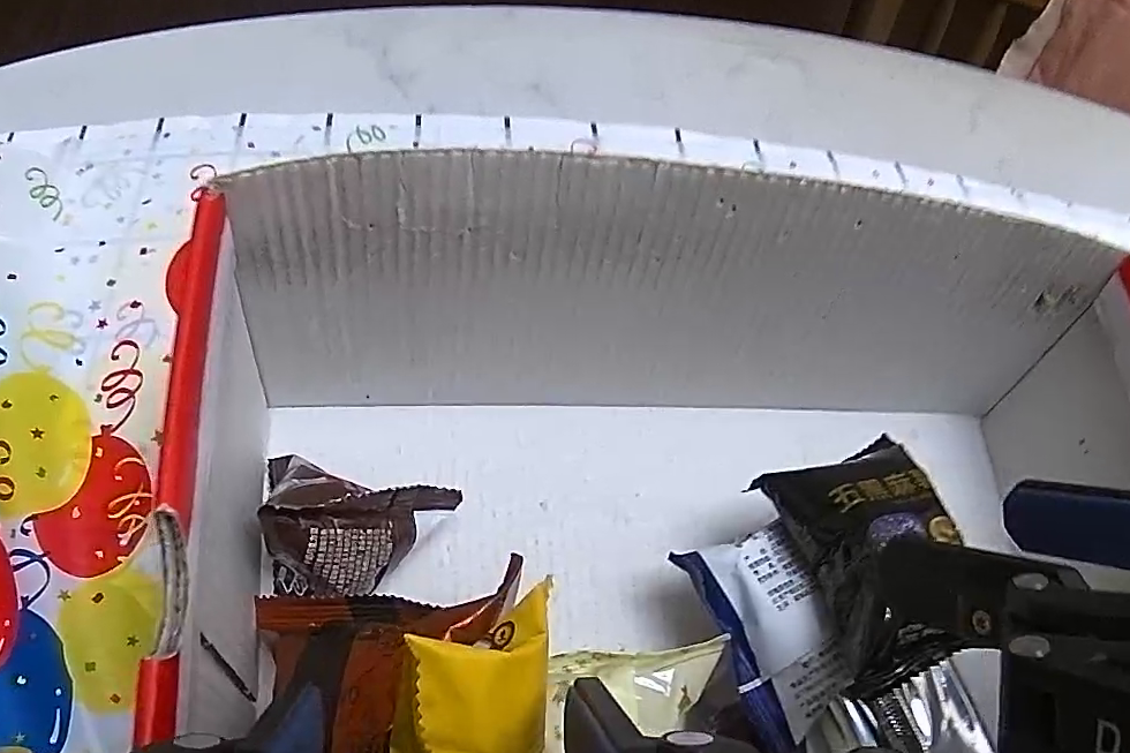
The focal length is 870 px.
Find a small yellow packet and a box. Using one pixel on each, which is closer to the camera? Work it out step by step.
Small yellow packet: at (468, 706), depth: about 16.6 cm
Box: at (590, 341), depth: about 26.2 cm
Comparison: 16.6 < 26.2
Closer: small yellow packet
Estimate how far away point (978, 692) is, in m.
0.252
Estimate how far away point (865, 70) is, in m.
0.394
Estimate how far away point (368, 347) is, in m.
0.262
